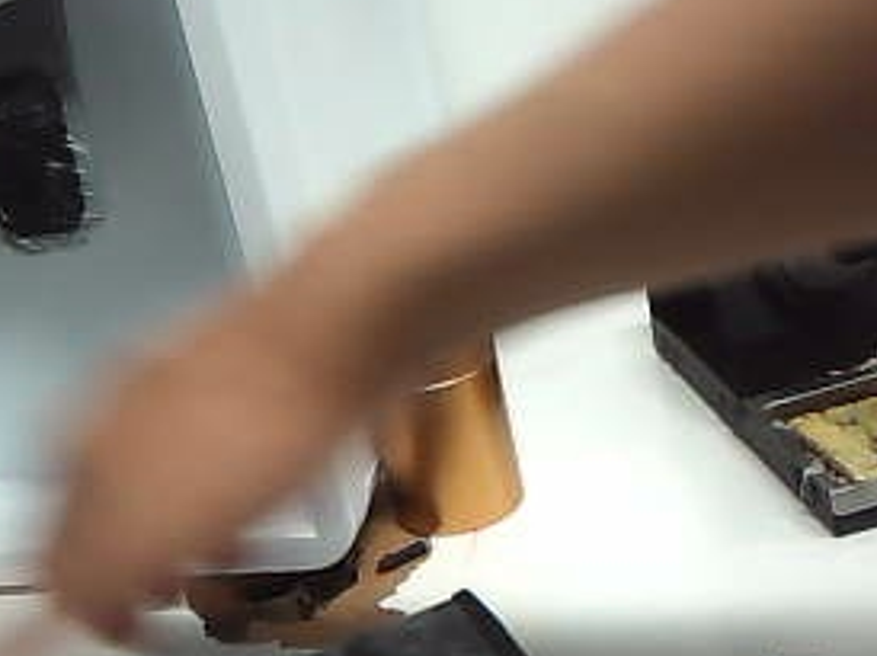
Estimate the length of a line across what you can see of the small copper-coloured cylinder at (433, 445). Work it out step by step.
Physical size ≈ 4.2 cm
Edges: (383, 455), (509, 430)
Size in pixels = √((509 − 383)² + (455 − 430)²) = 128 px
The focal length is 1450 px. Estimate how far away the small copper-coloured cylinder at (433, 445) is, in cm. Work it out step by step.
Depth = focal length × physical size ÷ size in pixels = 1450 × 4.2 ÷ 128 = 47.6 cm
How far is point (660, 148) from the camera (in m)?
0.244
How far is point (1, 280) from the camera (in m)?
0.507
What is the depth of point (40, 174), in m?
0.425
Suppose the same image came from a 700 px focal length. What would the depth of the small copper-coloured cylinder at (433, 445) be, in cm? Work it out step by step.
Depth = focal length × physical size ÷ size in pixels = 700 × 4.2 ÷ 128 = 23.0 cm
